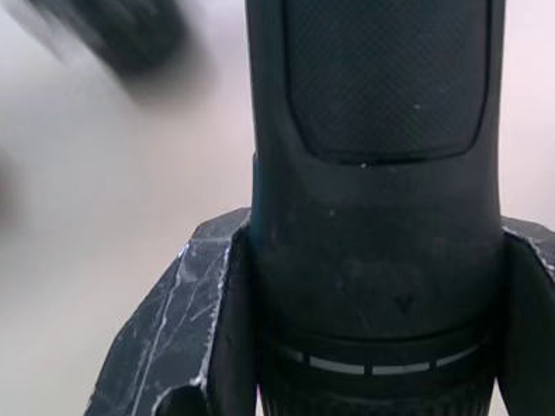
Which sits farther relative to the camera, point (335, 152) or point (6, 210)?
point (6, 210)

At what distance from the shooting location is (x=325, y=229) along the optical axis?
0.223ft

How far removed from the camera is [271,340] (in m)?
0.079

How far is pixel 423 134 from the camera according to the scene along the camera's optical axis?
63 millimetres

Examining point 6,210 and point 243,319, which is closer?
point 243,319

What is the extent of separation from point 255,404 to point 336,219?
3.2 cm

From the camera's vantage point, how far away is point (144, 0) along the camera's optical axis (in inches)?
9.01

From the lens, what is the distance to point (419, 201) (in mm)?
65

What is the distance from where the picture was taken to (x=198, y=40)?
0.294m

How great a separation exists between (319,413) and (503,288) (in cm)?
3.1

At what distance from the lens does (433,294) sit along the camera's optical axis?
7.0cm

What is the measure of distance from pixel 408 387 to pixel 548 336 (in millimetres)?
19

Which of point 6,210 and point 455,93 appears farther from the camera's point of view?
point 6,210

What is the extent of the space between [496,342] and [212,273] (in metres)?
0.042

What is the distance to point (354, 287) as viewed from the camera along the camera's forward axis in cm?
7.0

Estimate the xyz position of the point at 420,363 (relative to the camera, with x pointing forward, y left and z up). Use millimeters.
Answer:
(72, -19, -20)

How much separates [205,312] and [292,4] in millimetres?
37

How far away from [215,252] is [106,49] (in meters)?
0.191

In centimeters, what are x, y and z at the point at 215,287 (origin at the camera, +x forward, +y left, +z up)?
(7.0, 0.7, -1.0)

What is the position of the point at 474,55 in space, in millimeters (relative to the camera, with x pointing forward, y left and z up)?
(62, -23, 18)

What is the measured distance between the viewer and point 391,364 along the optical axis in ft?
0.237
